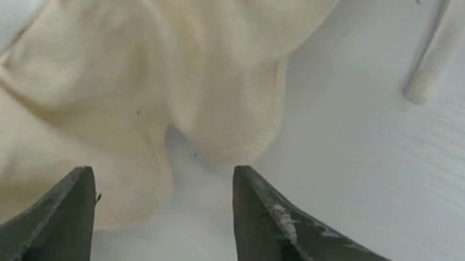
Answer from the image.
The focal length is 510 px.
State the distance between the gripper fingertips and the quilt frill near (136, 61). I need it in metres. 0.038 m
